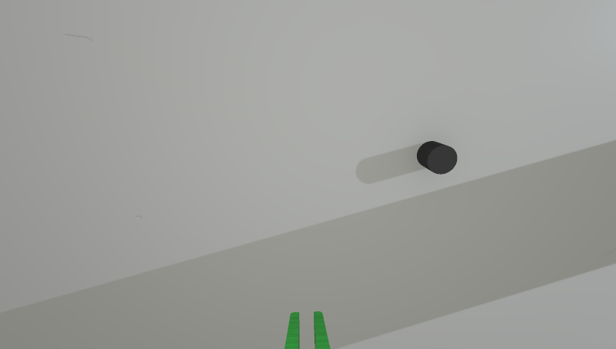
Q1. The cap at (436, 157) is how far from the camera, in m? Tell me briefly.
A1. Somewhere near 0.147 m.

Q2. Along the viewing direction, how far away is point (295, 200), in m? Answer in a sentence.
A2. Its depth is about 0.171 m.

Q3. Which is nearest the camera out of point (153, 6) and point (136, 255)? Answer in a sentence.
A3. Point (153, 6) is closer to the camera.

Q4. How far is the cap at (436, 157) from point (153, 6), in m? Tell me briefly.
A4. Roughly 0.172 m.

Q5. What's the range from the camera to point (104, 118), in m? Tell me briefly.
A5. 0.159 m.

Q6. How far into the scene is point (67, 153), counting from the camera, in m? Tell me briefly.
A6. 0.165 m or so.

